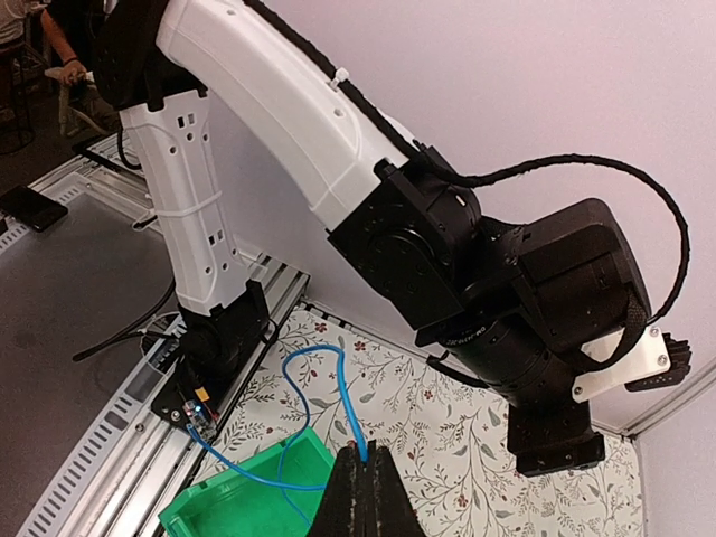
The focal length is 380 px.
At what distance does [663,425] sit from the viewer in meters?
0.536

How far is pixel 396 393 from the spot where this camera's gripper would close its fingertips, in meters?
0.440

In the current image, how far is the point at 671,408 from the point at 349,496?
2.586 feet

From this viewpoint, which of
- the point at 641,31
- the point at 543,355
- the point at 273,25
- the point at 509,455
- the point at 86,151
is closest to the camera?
the point at 273,25

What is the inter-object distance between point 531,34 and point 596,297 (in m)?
0.314

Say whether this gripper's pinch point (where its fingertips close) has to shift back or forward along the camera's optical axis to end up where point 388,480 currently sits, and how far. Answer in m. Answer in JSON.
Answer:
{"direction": "back", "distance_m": 0.020}

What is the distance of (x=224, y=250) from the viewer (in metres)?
0.324

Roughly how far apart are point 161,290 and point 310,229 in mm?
241

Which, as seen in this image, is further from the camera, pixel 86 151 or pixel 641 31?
pixel 86 151

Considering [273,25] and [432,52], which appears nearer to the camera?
[273,25]

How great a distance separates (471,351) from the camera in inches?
8.07

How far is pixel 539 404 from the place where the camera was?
0.751 ft

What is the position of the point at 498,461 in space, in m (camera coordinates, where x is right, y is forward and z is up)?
(0.198, 0.471, -0.280)

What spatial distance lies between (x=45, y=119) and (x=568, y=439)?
3.214 m

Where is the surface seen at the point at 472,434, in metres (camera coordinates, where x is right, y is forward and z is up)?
(0.162, 0.494, -0.242)

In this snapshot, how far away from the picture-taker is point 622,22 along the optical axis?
278 mm

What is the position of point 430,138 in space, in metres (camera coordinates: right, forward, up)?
(0.084, 0.430, 0.151)

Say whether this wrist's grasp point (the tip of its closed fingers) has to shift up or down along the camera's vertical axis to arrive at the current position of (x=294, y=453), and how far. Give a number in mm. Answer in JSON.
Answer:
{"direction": "down", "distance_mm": 150}

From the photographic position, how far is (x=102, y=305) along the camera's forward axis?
448 millimetres

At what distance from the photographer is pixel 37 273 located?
43.5 cm

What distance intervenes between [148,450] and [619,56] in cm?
67.2

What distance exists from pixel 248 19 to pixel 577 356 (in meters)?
0.277

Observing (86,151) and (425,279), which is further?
(86,151)

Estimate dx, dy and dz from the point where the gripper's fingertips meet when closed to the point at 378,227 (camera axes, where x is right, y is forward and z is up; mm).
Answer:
(8, 99, 71)

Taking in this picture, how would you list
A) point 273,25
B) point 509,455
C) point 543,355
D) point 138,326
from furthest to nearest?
point 509,455 → point 138,326 → point 543,355 → point 273,25

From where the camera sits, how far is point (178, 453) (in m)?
0.357

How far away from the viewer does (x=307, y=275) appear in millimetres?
621
